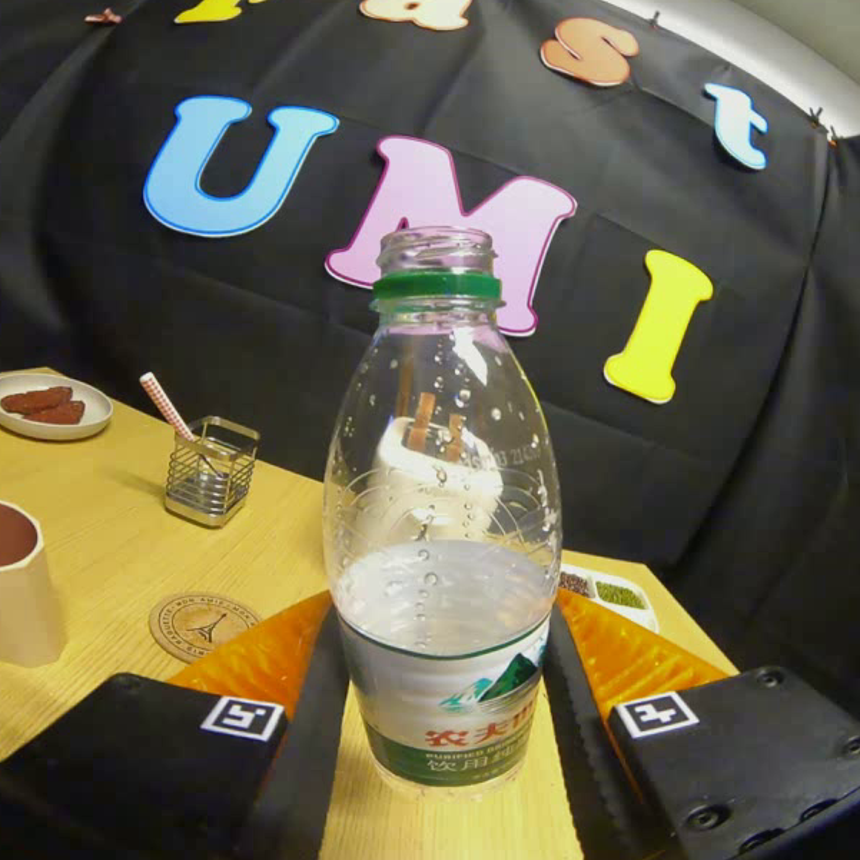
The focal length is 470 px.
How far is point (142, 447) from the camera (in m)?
0.529
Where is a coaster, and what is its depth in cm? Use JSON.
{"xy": [198, 618], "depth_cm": 26.2}
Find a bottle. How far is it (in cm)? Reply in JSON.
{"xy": [440, 482], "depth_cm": 9.6}
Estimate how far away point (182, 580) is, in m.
0.302
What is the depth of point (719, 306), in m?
0.767
